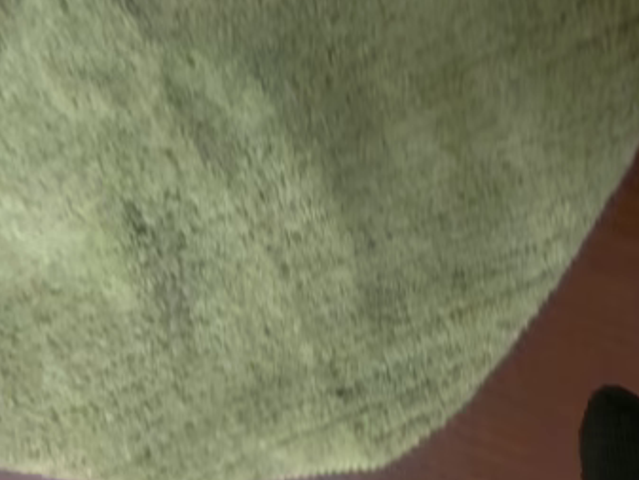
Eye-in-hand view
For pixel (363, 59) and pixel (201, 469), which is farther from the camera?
Pixel (201, 469) is further.
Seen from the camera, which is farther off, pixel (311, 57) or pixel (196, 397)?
Pixel (196, 397) is the more distant one.
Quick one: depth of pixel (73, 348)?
7.2 inches, roughly.
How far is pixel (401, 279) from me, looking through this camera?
Roughly 6.2 inches from the viewpoint.
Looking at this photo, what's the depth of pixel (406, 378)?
About 6.4 inches from the camera.
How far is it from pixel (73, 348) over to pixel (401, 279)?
They're about 3.9 inches apart.
